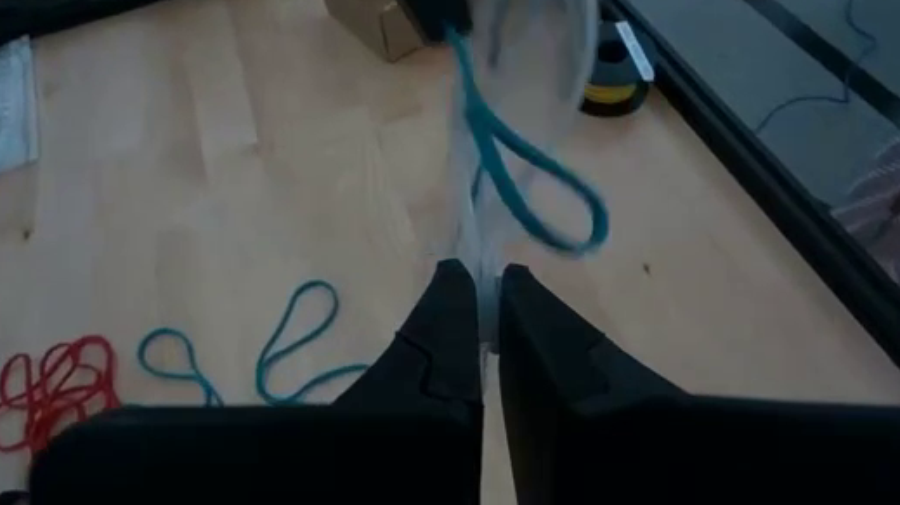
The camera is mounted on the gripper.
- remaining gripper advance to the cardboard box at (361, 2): 38 cm
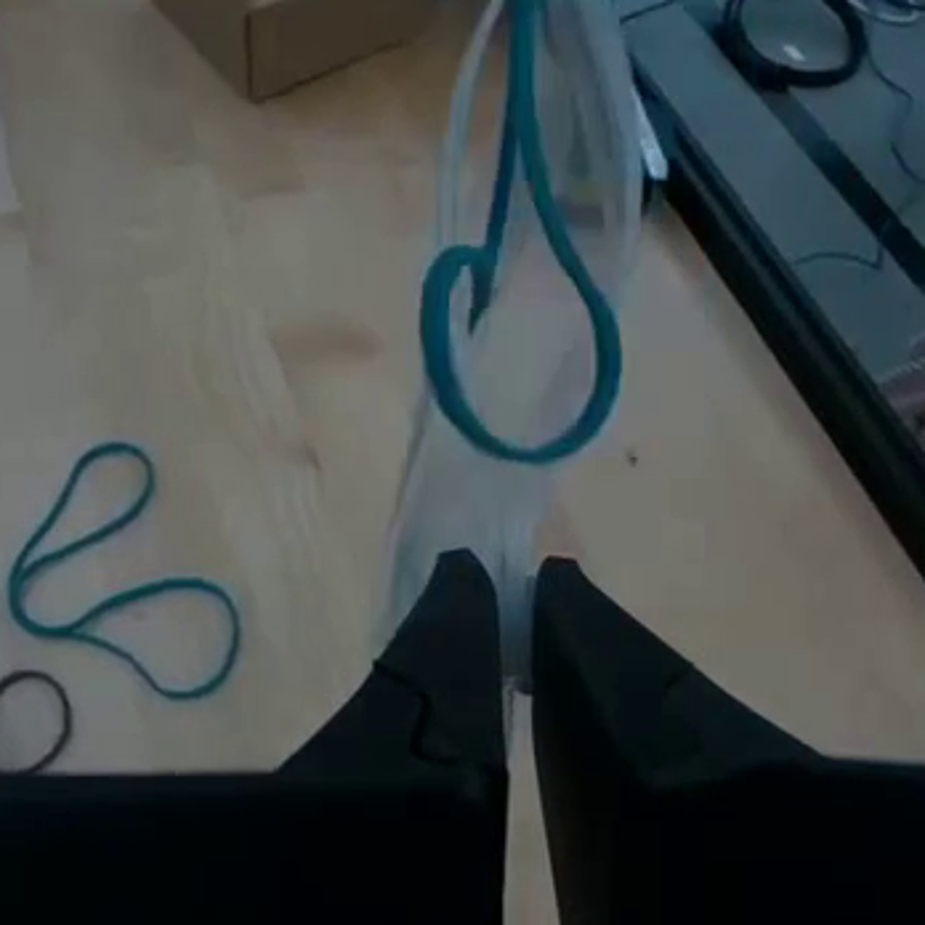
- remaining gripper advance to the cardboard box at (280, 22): 35 cm
